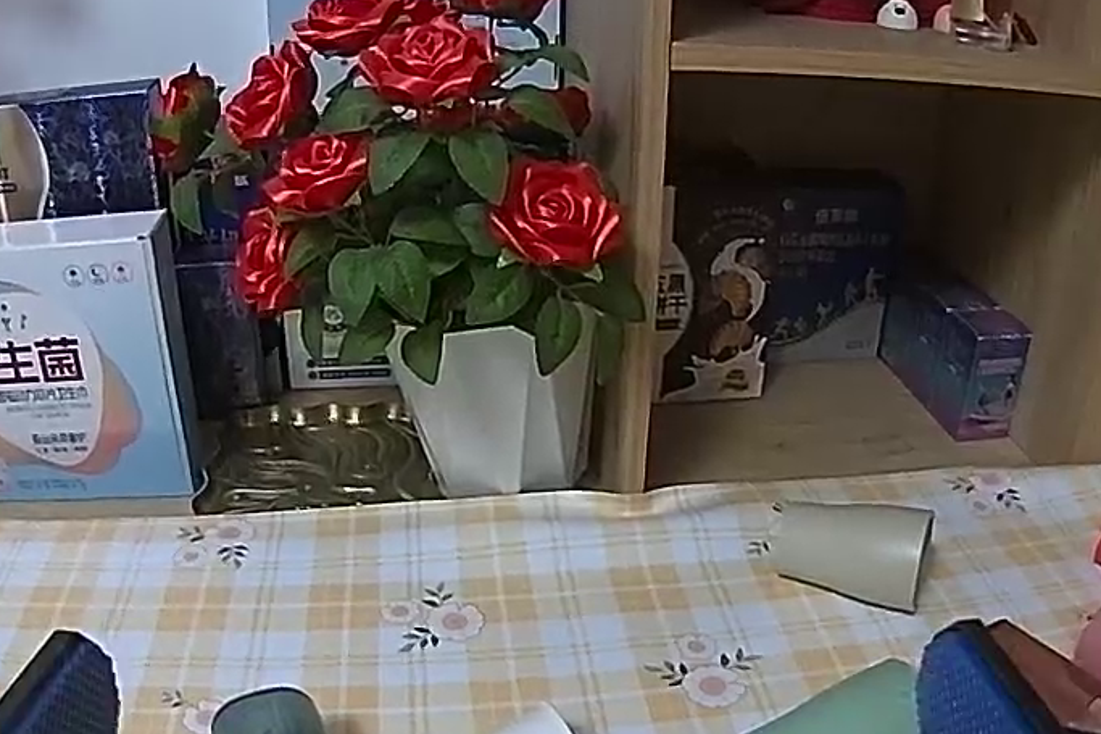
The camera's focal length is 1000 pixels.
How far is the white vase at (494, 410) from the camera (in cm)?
74.7
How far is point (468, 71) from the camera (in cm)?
53.6
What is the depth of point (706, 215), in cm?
88.2
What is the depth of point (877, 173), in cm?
99.8
